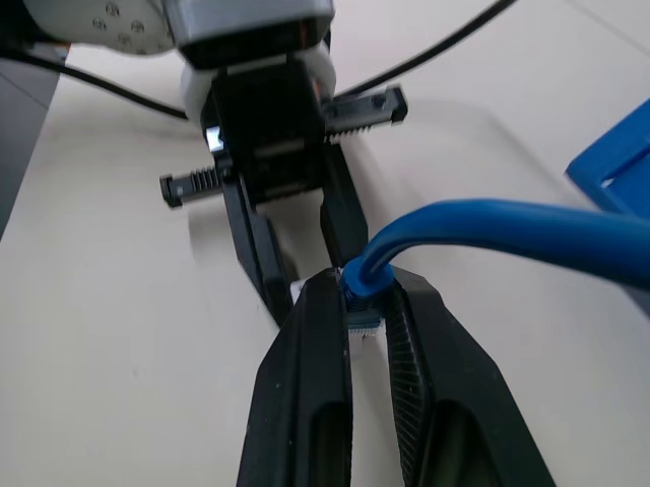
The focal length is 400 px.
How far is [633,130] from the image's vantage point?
0.148 m

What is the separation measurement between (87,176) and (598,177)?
0.252 m

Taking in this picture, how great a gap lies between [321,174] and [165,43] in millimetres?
112

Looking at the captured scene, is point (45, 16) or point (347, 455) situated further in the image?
point (45, 16)

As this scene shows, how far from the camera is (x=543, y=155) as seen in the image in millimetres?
216

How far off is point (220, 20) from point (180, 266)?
11.5 cm

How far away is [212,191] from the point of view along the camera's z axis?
17.3cm

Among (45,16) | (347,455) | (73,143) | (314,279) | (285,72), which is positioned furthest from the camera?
(73,143)

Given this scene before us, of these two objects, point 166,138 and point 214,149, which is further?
point 166,138

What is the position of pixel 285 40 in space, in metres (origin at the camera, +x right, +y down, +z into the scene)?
(-0.009, -0.057, 0.112)

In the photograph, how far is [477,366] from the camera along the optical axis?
0.064m

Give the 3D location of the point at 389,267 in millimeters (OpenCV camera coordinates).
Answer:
(15, 5, 84)

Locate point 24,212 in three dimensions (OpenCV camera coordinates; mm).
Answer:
(-159, -17, 213)

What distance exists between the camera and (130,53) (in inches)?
7.97

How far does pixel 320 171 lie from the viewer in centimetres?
16.1

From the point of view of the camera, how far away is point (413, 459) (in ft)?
0.216

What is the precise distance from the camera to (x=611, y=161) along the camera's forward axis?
0.496 ft

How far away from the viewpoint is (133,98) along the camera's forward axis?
9.72 inches

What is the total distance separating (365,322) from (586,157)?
126mm

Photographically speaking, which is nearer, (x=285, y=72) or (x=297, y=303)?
(x=297, y=303)

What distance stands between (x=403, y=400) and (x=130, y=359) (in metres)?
0.131

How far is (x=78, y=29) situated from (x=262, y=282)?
0.517ft

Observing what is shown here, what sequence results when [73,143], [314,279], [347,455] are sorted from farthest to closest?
1. [73,143]
2. [314,279]
3. [347,455]
